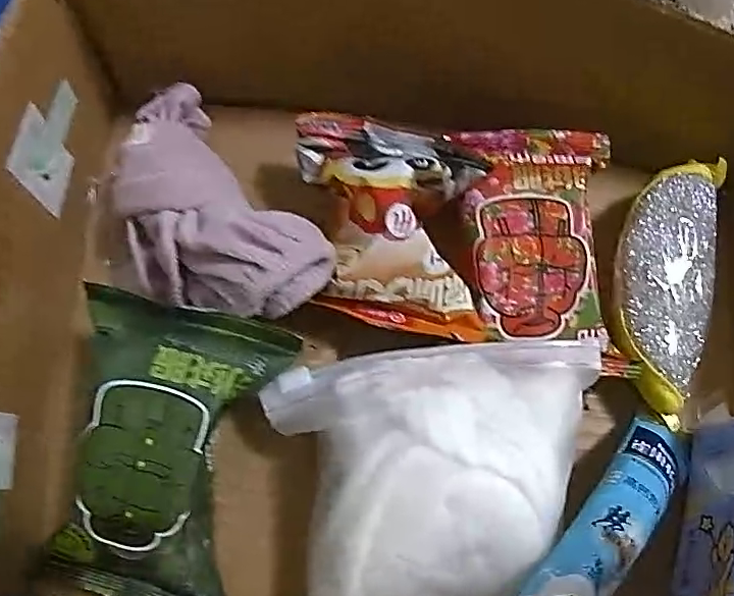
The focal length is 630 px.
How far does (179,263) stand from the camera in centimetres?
22.2

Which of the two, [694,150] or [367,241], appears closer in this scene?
[367,241]

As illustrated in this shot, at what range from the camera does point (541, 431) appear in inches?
8.25

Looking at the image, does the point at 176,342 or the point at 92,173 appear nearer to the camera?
the point at 176,342

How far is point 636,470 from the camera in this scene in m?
0.220

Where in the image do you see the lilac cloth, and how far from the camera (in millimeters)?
(199,216), 220 millimeters

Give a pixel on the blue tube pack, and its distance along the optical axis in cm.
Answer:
[595,534], 18.9 cm

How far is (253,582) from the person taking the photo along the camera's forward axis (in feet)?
0.746

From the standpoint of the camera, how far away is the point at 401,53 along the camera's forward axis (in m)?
0.249

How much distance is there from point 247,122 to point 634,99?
17.8 centimetres

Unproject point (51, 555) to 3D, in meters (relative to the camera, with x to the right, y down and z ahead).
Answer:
(-0.119, 0.095, 0.200)

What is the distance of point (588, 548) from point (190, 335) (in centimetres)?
15.3

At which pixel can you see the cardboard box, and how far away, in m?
[372, 22], 0.233 m

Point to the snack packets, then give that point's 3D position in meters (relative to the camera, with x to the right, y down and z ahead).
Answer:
(529, 245), at (0.066, -0.023, 0.248)

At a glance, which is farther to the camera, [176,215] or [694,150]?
[694,150]

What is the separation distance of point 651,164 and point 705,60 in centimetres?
8.2

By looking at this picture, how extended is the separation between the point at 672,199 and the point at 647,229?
21 mm

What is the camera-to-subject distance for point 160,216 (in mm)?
223

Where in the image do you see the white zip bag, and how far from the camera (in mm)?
(432, 502), 194 mm

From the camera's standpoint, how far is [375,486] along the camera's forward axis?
0.644 ft

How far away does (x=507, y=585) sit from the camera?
191 millimetres

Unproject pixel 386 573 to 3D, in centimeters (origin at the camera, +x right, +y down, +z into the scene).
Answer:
(0.8, 8.9, 19.0)
